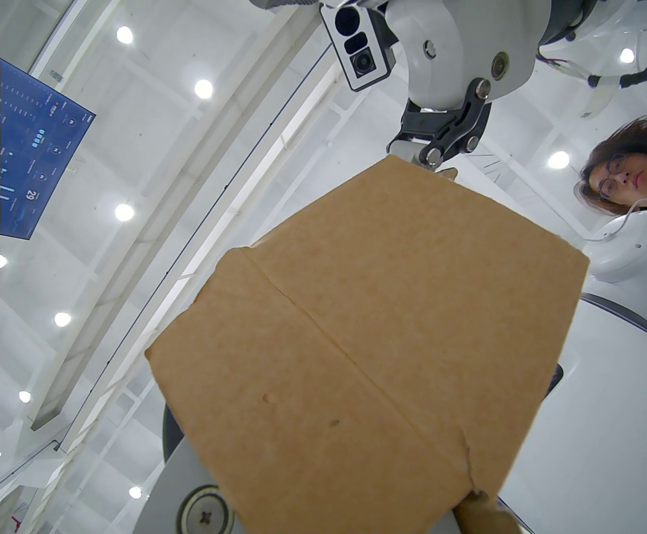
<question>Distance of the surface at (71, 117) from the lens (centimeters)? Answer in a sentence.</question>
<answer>The depth is 159.2 cm.</answer>
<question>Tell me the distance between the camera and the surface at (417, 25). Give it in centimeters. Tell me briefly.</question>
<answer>Around 9.8 cm.</answer>
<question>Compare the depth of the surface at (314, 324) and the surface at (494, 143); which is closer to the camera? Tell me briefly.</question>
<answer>Closer: the surface at (314, 324)</answer>
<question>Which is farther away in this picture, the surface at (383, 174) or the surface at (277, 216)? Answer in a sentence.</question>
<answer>It would be the surface at (277, 216).</answer>
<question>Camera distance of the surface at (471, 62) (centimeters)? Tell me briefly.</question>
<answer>Looks like 9.8 cm.</answer>
